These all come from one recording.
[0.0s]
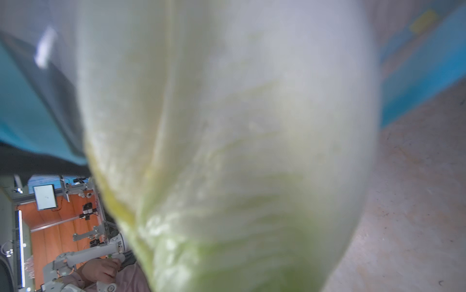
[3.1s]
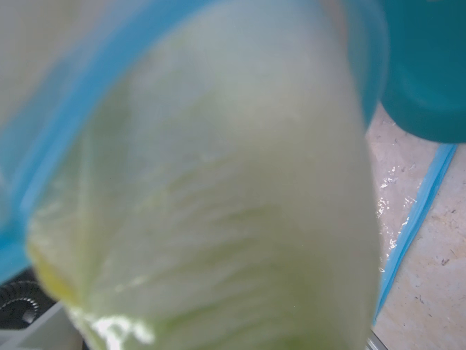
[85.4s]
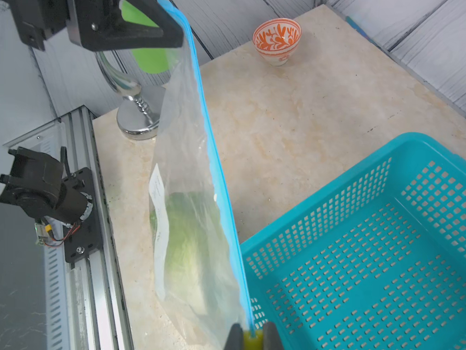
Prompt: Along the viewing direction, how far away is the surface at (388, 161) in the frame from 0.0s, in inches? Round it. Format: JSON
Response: {"answer_in": 6}

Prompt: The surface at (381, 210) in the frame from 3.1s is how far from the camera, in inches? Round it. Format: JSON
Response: {"answer_in": 9}

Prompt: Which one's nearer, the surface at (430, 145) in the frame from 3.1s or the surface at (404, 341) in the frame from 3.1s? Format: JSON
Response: {"answer": "surface at (430, 145) in the frame from 3.1s"}

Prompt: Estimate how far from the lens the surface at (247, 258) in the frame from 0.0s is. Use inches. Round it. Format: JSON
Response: {"answer_in": 3}

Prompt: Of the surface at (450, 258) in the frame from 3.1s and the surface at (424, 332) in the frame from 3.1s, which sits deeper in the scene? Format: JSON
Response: {"answer": "surface at (424, 332) in the frame from 3.1s"}

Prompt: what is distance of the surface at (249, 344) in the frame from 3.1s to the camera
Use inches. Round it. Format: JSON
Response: {"answer_in": 3}

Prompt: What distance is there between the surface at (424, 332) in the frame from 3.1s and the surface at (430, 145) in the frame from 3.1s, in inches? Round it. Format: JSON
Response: {"answer_in": 7}

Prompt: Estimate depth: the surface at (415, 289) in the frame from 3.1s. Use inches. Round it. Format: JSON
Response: {"answer_in": 8}

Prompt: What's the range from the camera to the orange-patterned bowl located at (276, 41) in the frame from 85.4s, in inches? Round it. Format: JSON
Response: {"answer_in": 22}

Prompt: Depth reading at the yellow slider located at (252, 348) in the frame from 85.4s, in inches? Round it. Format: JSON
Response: {"answer_in": 3}

